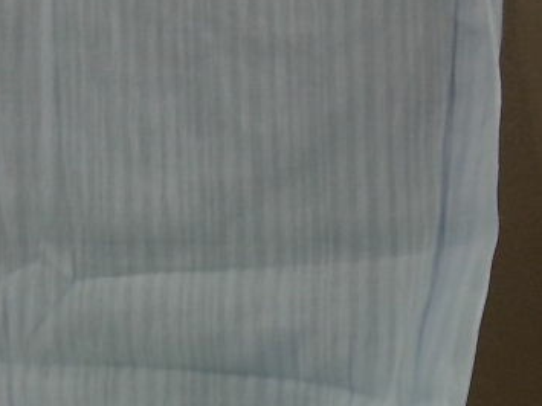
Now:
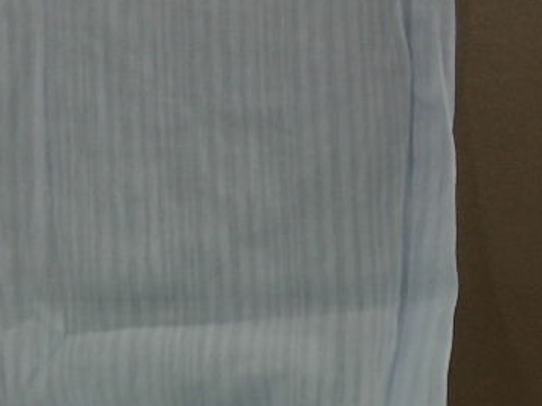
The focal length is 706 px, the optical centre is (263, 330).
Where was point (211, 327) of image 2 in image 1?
[231, 273]
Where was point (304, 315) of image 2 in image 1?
[333, 260]
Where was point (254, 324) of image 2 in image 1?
[278, 270]
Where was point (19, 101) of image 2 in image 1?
[25, 24]
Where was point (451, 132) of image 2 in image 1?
[498, 62]
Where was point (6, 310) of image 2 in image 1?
[9, 252]
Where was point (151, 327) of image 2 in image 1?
[167, 272]
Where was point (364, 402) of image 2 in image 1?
[396, 355]
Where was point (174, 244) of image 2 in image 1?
[193, 182]
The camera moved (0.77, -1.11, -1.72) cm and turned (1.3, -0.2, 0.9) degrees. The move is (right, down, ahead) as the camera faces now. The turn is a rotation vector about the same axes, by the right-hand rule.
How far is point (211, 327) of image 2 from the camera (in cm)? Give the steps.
In image 1: (231, 273)
Lens distortion: small
With the camera's turn undone = (231, 273) rotated by (-1.3, 0.2, -0.9) degrees = (233, 290)
Shift in y = 290 − 327 = -37 px
Pixels from centre = 290 − 330 = -40 px
Depth = (focal length × move down − pixels from centre × move ahead) ÷ shift = (706 × (-1.11) − (-40) × (-1.72)) ÷ (-37) = (-783.66 − 68.8) ÷ (-37) = -852.46 ÷ (-37) = 23.0 cm
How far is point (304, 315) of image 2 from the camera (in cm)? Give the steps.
In image 1: (333, 260)
Lens distortion: small
With the camera's turn undone = (333, 260) rotated by (-1.3, 0.2, -0.9) degrees = (334, 275)
Shift in y = 275 − 315 = -40 px
Pixels from centre = 275 − 330 = -55 px
Depth = (focal length × move down − pixels from centre × move ahead) ÷ shift = (706 × (-1.11) − (-55) × (-1.72)) ÷ (-40) = (-783.66 − 94.6) ÷ (-40) = -878.26 ÷ (-40) = 22.0 cm
